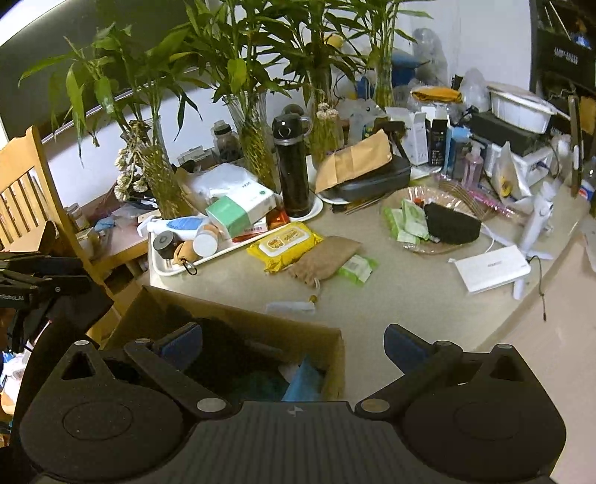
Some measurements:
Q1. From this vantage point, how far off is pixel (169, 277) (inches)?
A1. 22.8in

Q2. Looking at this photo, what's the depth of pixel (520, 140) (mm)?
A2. 547mm

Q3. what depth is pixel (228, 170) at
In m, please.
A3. 0.715m

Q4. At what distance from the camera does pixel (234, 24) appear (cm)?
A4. 43.0cm

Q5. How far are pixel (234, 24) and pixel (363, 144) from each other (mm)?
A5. 425mm

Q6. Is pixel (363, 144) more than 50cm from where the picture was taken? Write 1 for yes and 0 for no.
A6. 1

